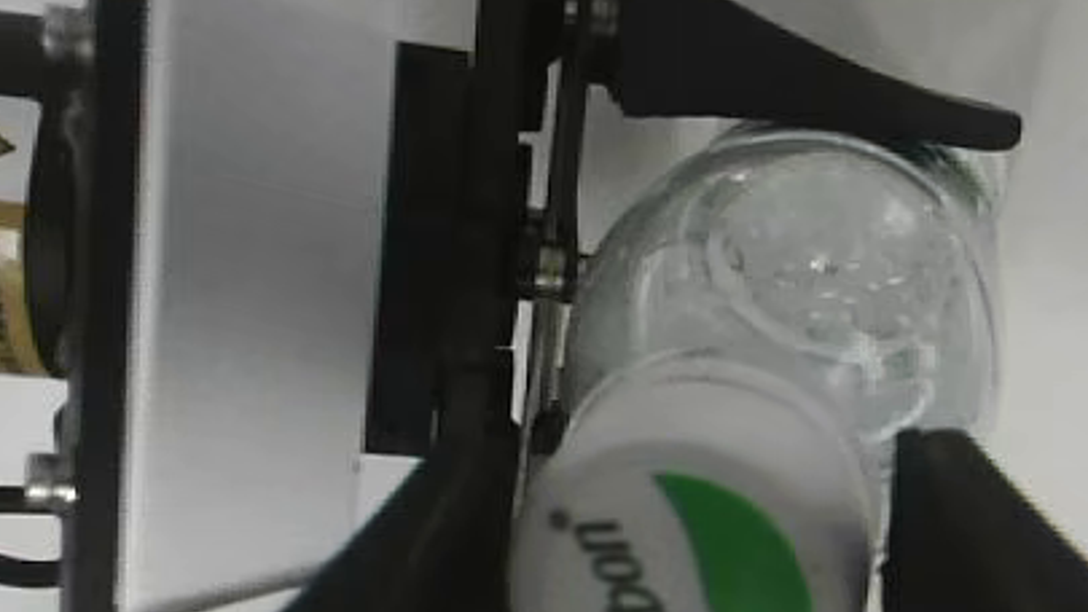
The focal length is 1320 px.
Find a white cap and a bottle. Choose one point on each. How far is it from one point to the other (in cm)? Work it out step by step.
White cap: at (694, 538), depth: about 10.3 cm
Bottle: at (783, 310), depth: about 16.5 cm
Offset in the image plane: about 1.8 cm
Depth offset = 16.5 - 10.3 = 6.2 cm
Total distance = sqrt(offset in the image plane^2 + depth offset^2) = sqrt(1.8^2 + 6.2^2) = 6.5 cm
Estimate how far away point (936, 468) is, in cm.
10.8
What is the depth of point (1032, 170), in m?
0.271
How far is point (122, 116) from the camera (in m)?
0.112
